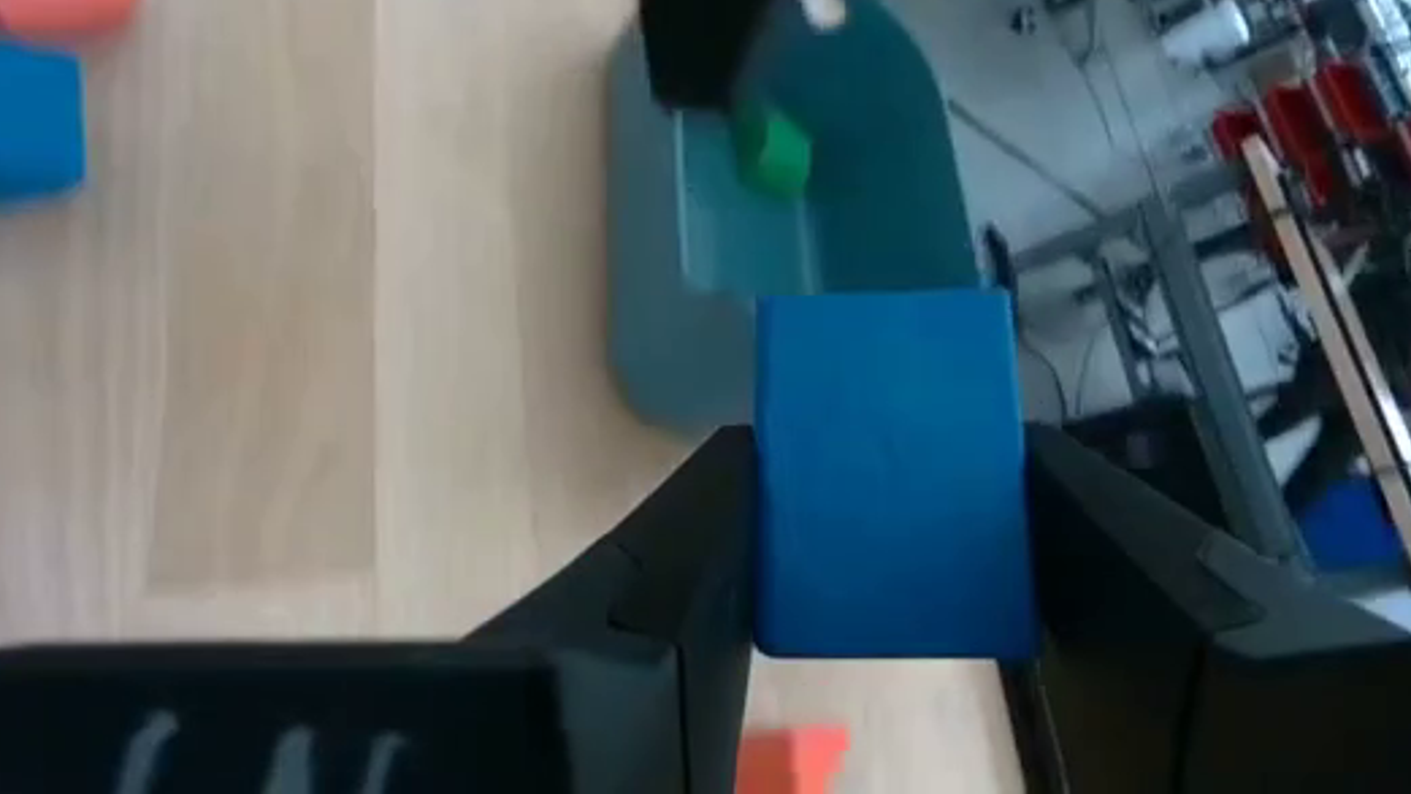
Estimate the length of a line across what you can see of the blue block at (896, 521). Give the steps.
Real size: about 3.9 cm
Edges: (896, 296), (896, 657)
Apparent size = 657 - 296 = 361 px
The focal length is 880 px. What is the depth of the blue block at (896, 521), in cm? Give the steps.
Depth = focal length * real size / apparent size = 880 * 3.9 / 361 = 9.5 cm
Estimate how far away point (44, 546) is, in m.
0.17
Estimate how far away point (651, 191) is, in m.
0.30
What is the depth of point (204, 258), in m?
0.21
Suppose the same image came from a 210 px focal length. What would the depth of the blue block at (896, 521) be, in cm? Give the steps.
Depth = focal length * real size / apparent size = 210 * 3.9 / 361 = 2.3 cm
